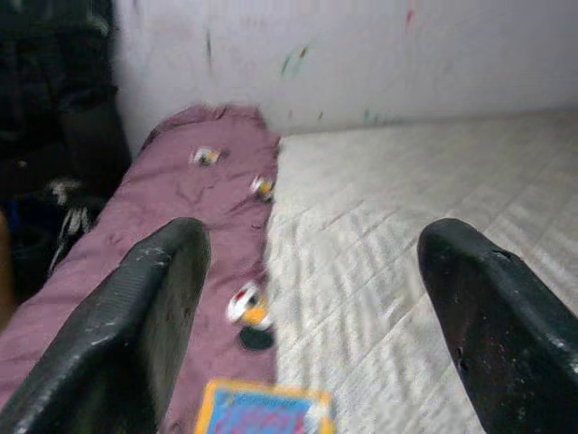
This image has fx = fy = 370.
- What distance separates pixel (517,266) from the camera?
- 71 mm.
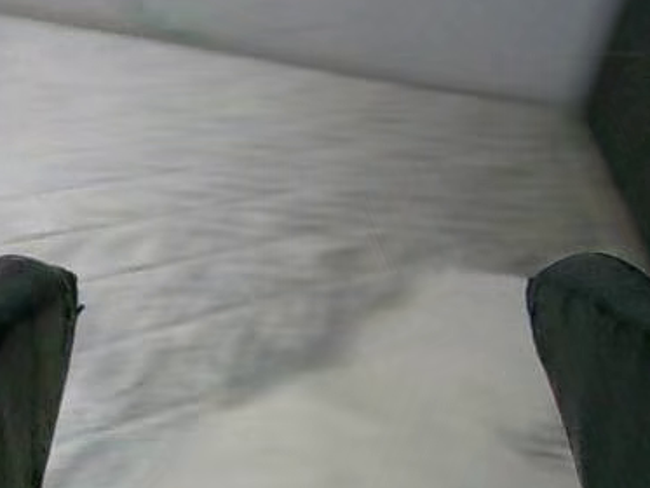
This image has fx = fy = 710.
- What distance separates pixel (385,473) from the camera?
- 354 mm.
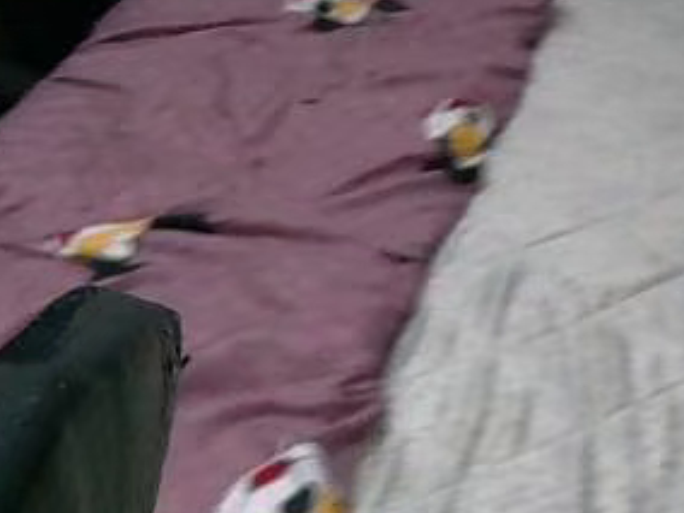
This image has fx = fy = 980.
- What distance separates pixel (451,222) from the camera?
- 777 mm.
